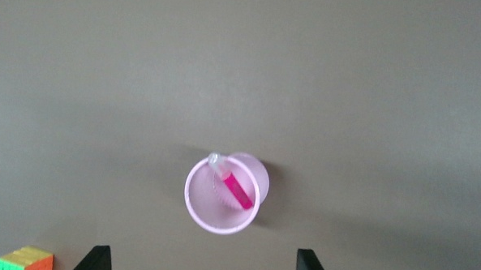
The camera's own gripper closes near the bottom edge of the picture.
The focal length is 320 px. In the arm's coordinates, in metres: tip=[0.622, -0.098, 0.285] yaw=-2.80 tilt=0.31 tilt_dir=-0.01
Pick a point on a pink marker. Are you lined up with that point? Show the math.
Pink marker: at (216, 160)
Going straight down, the gripper lands at: (277, 195)
Offset right in the picture ≈ -0.050 m
Offset up in the picture ≈ 0.052 m
Picture right, in the arm's axes = (cos(yaw), sin(yaw)) = (cos(-2.80), sin(-2.80)) = (-0.942, -0.335)
Picture up, in the arm's axes = (-sin(yaw), cos(yaw)) = (0.335, -0.942)
Move = offset right · picture right + offset up · picture up = -0.050 · (-0.942, -0.335) + 0.052 · (0.335, -0.942) = (0.065, -0.032) m
Goal = tip + move = (0.622, -0.098) + (0.065, -0.032) = (0.687, -0.130) m
Distance to move = √(0.065² + (-0.032)²) = 0.072 m
Lined up (within 0.02 m)? 0.072 ≥ 0.02, so no
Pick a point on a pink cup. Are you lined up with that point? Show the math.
Pink cup: at (213, 207)
Going straight down, the gripper lands at: (277, 195)
Offset right in the picture ≈ -0.080 m
Offset up in the picture ≈ -0.012 m
Picture right, in the arm's axes = (cos(yaw), sin(yaw)) = (cos(-2.80), sin(-2.80)) = (-0.942, -0.335)
Picture up, in the arm's axes = (-sin(yaw), cos(yaw)) = (0.335, -0.942)
Move = offset right · picture right + offset up · picture up = -0.080 · (-0.942, -0.335) + (-0.012) · (0.335, -0.942) = (0.071, 0.038) m
Goal = tip + move = (0.622, -0.098) + (0.071, 0.038) = (0.693, -0.060) m
Distance to move = √(0.071² + 0.038²) = 0.081 m
Lined up (within 0.02 m)? 0.081 ≥ 0.02, so no
